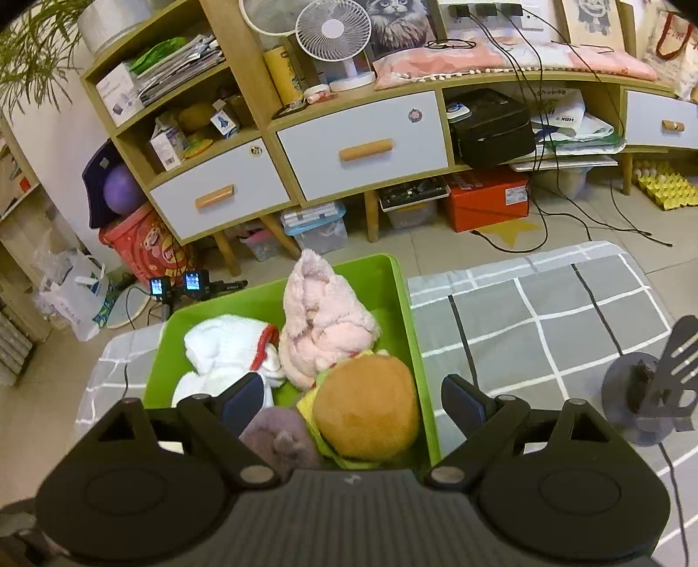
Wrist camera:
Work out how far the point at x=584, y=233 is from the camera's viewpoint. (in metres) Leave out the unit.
0.71

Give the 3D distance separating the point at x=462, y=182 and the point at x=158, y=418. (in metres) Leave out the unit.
0.86

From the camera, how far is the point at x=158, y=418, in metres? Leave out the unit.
0.08

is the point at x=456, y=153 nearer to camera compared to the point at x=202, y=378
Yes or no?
no

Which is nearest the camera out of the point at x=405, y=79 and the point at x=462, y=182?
point at x=405, y=79

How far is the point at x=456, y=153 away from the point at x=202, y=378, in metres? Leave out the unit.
0.72

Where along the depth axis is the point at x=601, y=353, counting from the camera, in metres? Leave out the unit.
0.22

